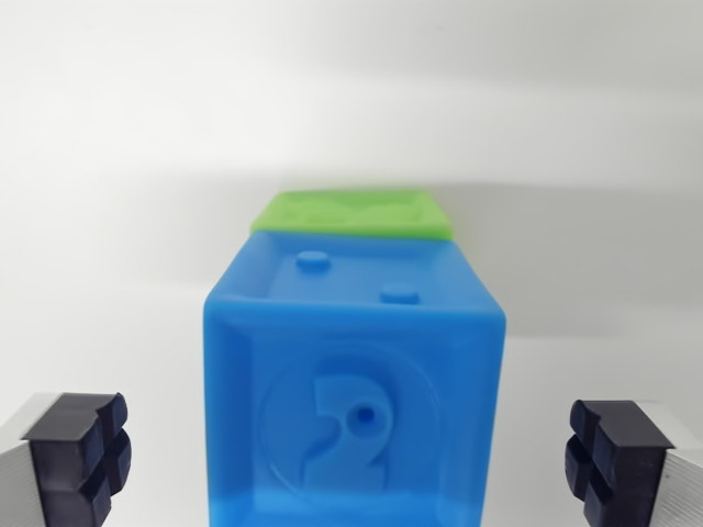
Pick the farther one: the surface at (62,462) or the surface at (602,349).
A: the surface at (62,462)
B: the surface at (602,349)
B
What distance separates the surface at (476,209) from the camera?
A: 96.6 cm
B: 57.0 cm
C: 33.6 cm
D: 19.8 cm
D
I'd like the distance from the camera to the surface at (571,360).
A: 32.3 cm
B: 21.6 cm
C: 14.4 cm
B
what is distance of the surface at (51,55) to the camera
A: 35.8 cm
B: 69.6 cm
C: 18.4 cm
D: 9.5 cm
C
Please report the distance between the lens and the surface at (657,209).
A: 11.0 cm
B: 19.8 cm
B
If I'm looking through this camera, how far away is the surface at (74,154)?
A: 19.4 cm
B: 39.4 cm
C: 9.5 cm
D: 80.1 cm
A
